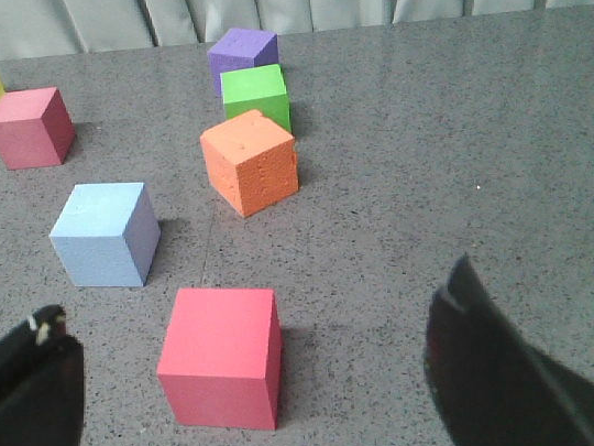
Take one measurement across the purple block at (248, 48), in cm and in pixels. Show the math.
Physical size: about 8.2 cm
Edge pixels: (211, 70), (275, 34)
Apparent size = sqrt((275 - 211)^2 + (70 - 34)^2) = 73 px
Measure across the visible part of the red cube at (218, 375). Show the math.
Physical size: about 8.2 cm
Edge pixels: (216, 425), (222, 288)
Apparent size = sqrt((222 - 216)^2 + (425 - 288)^2) = 137 px
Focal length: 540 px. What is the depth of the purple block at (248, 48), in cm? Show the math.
Distance = focal length * physical size / apparent size = 540 * 8.2 / 73 = 60.7 cm
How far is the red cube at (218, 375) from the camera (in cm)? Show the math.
Distance = focal length * physical size / apparent size = 540 * 8.2 / 137 = 32.3 cm
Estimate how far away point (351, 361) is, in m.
0.358
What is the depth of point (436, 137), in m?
0.525
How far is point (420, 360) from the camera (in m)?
0.352
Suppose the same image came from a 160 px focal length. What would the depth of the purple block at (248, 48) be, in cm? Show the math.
Distance = focal length * physical size / apparent size = 160 * 8.2 / 73 = 18.0 cm
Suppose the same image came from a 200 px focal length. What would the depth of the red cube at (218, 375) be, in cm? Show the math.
Distance = focal length * physical size / apparent size = 200 * 8.2 / 137 = 12.0 cm
